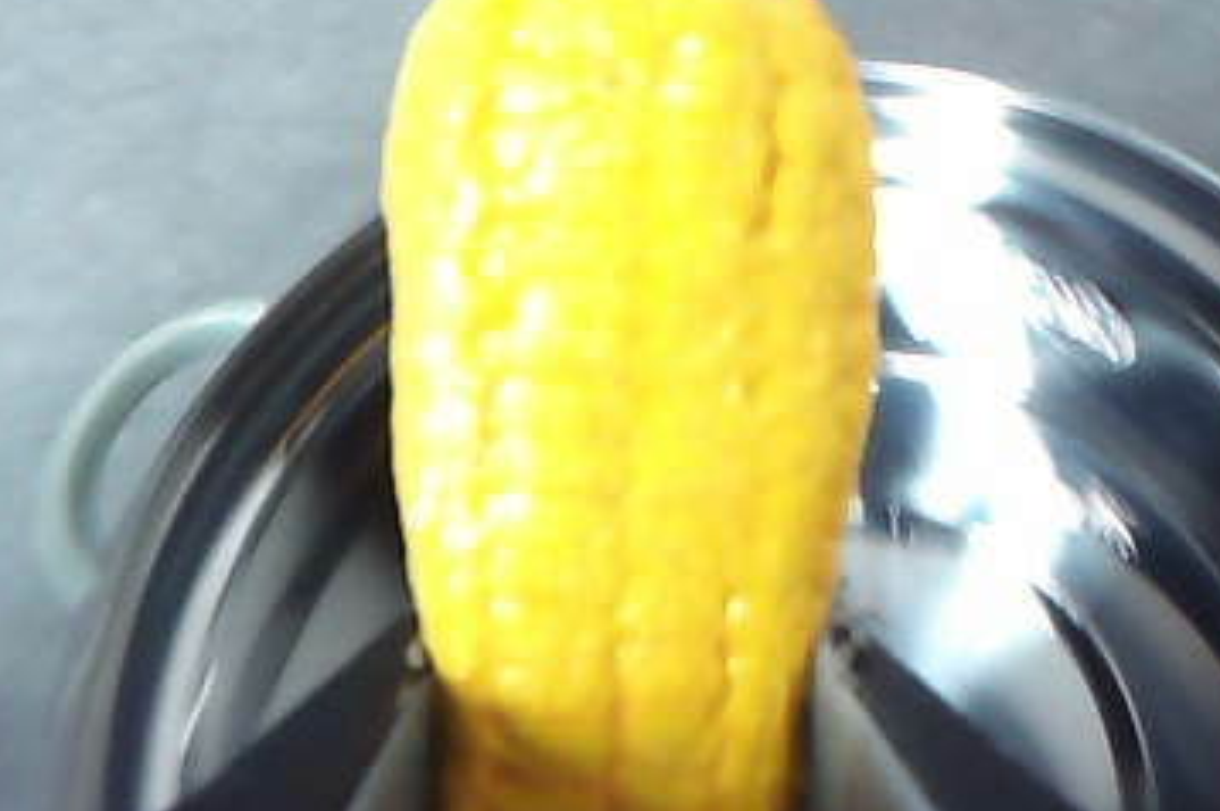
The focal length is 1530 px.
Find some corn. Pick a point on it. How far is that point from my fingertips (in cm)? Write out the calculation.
Where the fingertips would meet: at (639, 649), depth: about 13.4 cm
Corn: at (632, 134), depth: about 10.8 cm
Forward = object depth - fingertip depth = 10.8 - 13.4 = -2.6 cm
Right of the fingertips: about 0.0 cm
Down from the fingertips: about -4.1 cm
Distance = sqrt(forward^2 + right^2 + down^2) = sqrt((-2.6)^2 + 0.0^2 + (-4.1)^2) = 4.9 cm
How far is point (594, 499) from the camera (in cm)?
11.0
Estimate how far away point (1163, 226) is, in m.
0.266
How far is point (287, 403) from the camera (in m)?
0.306
